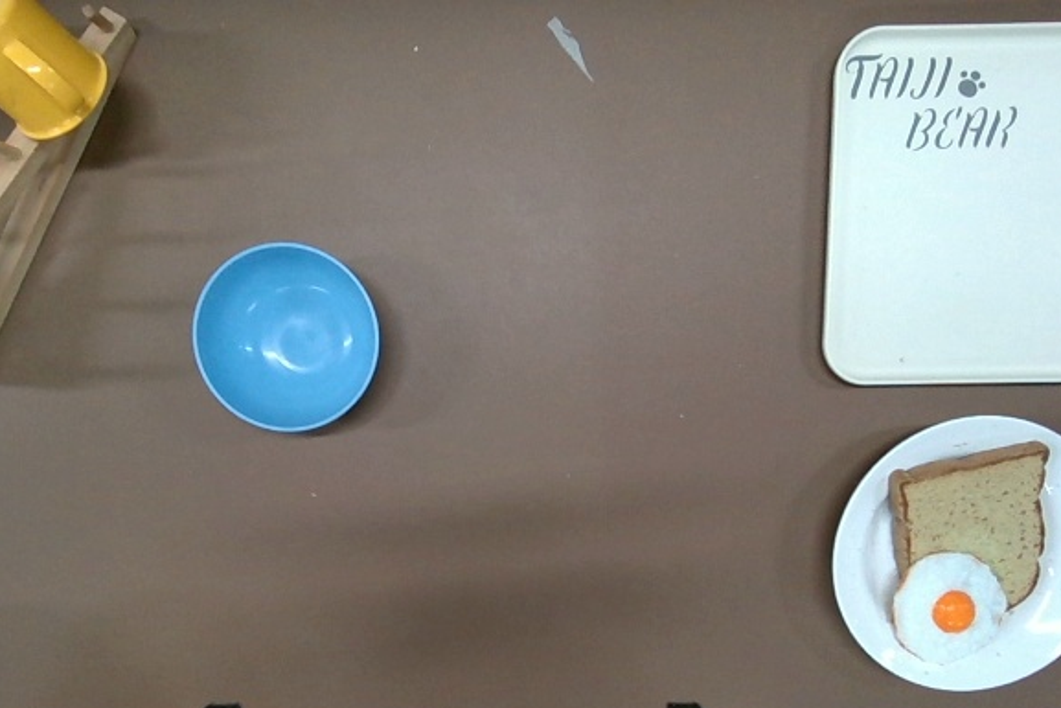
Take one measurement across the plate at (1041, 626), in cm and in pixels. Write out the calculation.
True span ~ 22.0 cm
Edges: (958, 420), (958, 690)
Span in the image = 690 - 420 = 270 px
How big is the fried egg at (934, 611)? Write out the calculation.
True span ~ 8.3 cm
Edges: (895, 631), (997, 580)
Span in the image = sqrt((997 - 895)**2 + (631 - 580)**2) = 114 px
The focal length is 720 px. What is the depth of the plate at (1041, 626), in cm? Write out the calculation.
Distance from the camera = focal length * true span / span in the image = 720 * 22.0 / 270 = 58.7 cm
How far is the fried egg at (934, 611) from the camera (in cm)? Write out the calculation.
Distance from the camera = focal length * true span / span in the image = 720 * 8.3 / 114 = 52.4 cm
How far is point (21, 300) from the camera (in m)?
0.558
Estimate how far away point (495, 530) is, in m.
0.580
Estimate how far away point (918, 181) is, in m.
0.545
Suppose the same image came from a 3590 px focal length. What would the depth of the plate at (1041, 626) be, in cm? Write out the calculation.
Distance from the camera = focal length * true span / span in the image = 3590 * 22.0 / 270 = 292.5 cm
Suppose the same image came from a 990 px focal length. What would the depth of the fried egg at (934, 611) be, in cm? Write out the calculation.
Distance from the camera = focal length * true span / span in the image = 990 * 8.3 / 114 = 72.1 cm
